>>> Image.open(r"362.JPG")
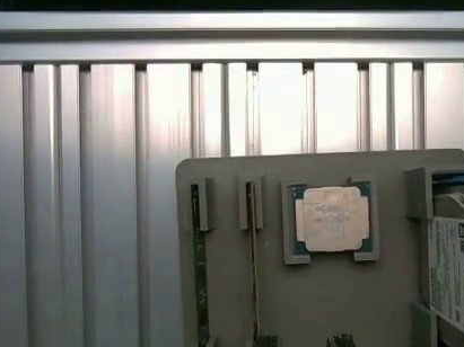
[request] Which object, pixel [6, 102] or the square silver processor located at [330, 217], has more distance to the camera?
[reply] pixel [6, 102]
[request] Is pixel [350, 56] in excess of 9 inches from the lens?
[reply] yes
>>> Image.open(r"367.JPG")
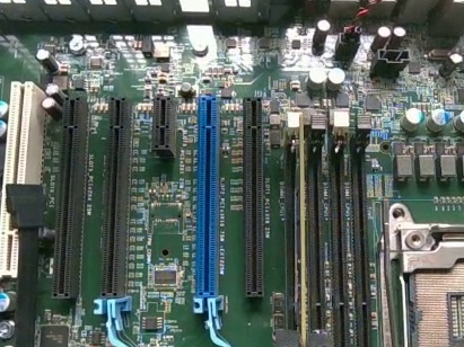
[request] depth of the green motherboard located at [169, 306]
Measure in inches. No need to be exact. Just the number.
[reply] 8
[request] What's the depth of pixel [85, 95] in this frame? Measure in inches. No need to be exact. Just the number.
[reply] 9
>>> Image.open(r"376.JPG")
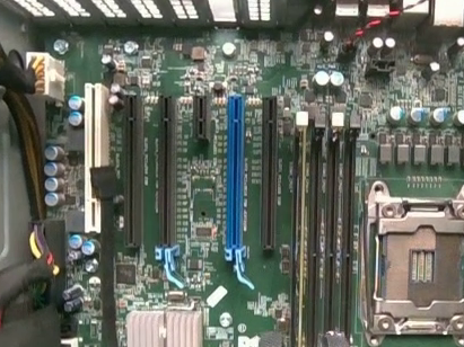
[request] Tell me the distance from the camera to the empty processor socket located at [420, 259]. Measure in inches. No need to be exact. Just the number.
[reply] 10
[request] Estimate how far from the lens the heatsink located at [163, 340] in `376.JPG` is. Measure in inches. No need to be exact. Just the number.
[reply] 10
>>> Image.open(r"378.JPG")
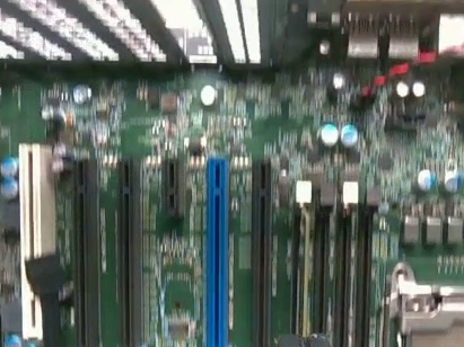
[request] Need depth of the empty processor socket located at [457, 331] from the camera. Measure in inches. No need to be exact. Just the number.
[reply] 8
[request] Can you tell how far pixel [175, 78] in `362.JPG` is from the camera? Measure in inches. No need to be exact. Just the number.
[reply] 13
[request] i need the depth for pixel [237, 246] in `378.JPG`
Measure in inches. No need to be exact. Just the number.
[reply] 8
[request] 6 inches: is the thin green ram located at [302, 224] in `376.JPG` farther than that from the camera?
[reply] yes
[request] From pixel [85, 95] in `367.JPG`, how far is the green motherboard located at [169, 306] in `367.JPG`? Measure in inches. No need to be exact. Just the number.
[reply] 4
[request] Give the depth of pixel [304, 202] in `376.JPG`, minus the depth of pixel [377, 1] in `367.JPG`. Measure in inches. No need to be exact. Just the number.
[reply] 2
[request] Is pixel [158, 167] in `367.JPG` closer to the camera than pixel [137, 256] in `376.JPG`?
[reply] yes
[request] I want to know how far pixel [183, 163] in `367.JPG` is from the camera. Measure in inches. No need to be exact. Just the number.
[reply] 8
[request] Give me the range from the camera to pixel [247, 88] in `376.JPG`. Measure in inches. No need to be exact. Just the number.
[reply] 11
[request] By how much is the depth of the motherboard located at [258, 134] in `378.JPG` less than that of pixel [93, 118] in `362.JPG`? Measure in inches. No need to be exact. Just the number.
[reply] 5
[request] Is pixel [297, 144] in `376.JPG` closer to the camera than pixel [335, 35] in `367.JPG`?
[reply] no
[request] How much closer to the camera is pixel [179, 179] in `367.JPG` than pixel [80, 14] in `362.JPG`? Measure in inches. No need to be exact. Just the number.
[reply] 5
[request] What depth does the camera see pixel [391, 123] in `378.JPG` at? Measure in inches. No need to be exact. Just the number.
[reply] 8
